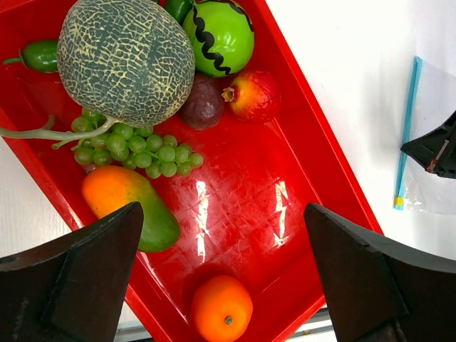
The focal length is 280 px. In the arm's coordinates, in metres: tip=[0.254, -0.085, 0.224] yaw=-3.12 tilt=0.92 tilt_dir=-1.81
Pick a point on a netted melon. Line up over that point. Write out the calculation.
Netted melon: pixel (125, 56)
Going straight down, the gripper lands at: (174, 190)
Offset right in the image: about -0.055 m
Offset up in the image: about 0.105 m
Image right, in the arm's axes = (cos(yaw), sin(yaw)) = (cos(-3.12), sin(-3.12)) = (-1.000, -0.022)
Image up, in the arm's axes = (-sin(yaw), cos(yaw)) = (0.022, -1.000)
Move = offset right * image right + offset up * image up = -0.055 * (-1.000, -0.022) + 0.105 * (0.022, -1.000) = (0.057, -0.104) m
New position = tip + move = (0.254, -0.085) + (0.057, -0.104) = (0.311, -0.189) m
Length of the move = sqrt(0.057^2 + (-0.104)^2) = 0.119 m
Lined up to begin with (within 0.02 m)? 0.119 >= 0.02, so no
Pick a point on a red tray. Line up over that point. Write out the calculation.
Red tray: pixel (238, 208)
Going straight down, the gripper lands at: (174, 190)
Offset right in the image: about 0.085 m
Offset up in the image: about -0.025 m
Image right, in the arm's axes = (cos(yaw), sin(yaw)) = (cos(-3.12), sin(-3.12)) = (-1.000, -0.022)
Image up, in the arm's axes = (-sin(yaw), cos(yaw)) = (0.022, -1.000)
Move = offset right * image right + offset up * image up = 0.085 * (-1.000, -0.022) + (-0.025) * (0.022, -1.000) = (-0.086, 0.023) m
New position = tip + move = (0.254, -0.085) + (-0.086, 0.023) = (0.168, -0.062) m
Length of the move = sqrt((-0.086)^2 + 0.023^2) = 0.089 m
Lined up to begin with (within 0.02 m)? 0.089 >= 0.02, so no
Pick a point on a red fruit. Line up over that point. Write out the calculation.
Red fruit: pixel (252, 94)
Going straight down, the gripper lands at: (174, 190)
Offset right in the image: about 0.077 m
Offset up in the image: about 0.110 m
Image right, in the arm's axes = (cos(yaw), sin(yaw)) = (cos(-3.12), sin(-3.12)) = (-1.000, -0.022)
Image up, in the arm's axes = (-sin(yaw), cos(yaw)) = (0.022, -1.000)
Move = offset right * image right + offset up * image up = 0.077 * (-1.000, -0.022) + 0.110 * (0.022, -1.000) = (-0.075, -0.112) m
New position = tip + move = (0.254, -0.085) + (-0.075, -0.112) = (0.179, -0.197) m
Length of the move = sqrt((-0.075)^2 + (-0.112)^2) = 0.135 m
Lined up to begin with (within 0.02 m)? 0.135 >= 0.02, so no
